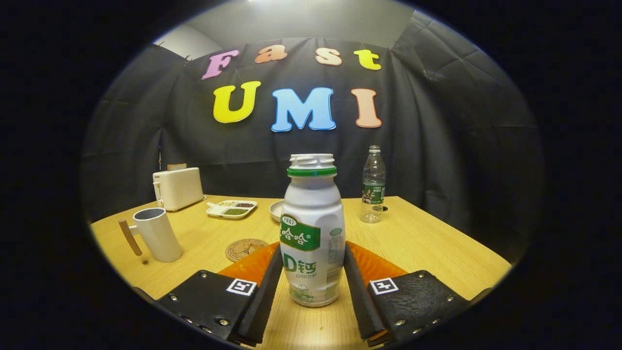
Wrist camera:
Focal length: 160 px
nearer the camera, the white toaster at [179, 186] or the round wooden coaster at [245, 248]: The round wooden coaster
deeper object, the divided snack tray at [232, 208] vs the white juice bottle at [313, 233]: The divided snack tray
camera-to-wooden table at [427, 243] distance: 25.3 cm
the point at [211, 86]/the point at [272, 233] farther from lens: The point at [211, 86]
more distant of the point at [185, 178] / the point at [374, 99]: The point at [374, 99]
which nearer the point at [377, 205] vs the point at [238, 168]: The point at [377, 205]
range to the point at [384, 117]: 78.5 cm
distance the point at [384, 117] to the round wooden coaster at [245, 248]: 93.9 cm
